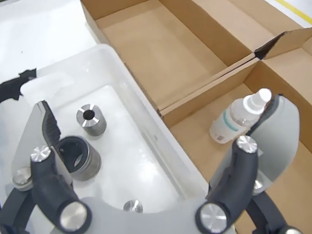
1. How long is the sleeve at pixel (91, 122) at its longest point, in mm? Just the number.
56
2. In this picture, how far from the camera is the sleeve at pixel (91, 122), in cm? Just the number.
28.0
